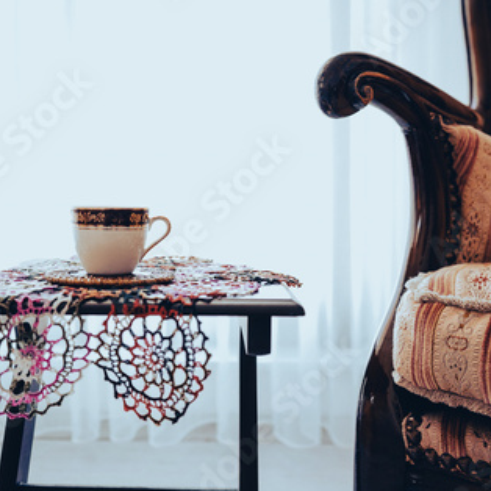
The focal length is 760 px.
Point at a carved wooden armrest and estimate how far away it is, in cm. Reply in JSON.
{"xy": [385, 93], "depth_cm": 96.9}
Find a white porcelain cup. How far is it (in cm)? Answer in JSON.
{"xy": [113, 238], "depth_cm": 83.5}
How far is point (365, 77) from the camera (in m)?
0.95
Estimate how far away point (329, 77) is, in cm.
94.5
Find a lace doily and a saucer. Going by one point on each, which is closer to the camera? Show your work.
Lace doily: at (122, 343), depth ~ 74.9 cm
Saucer: at (110, 280), depth ~ 82.5 cm
Comparison: 74.9 < 82.5
Answer: lace doily
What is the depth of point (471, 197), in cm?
99.3
